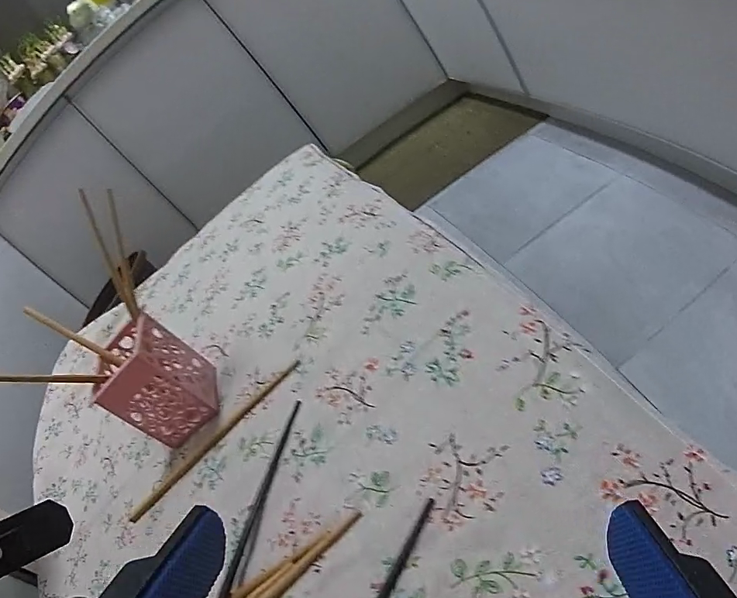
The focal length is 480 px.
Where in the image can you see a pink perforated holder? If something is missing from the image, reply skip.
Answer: (156, 398)
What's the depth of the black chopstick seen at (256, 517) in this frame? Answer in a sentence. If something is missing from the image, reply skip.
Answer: The camera is 29.1 centimetres from the black chopstick seen at (256, 517).
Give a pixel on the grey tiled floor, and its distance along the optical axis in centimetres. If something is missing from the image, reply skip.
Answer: (697, 300), 51.9 centimetres
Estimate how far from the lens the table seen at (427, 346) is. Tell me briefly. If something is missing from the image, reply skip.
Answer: Roughly 30.0 centimetres from the viewpoint.
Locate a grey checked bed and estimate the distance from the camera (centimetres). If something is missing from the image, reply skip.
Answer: skip
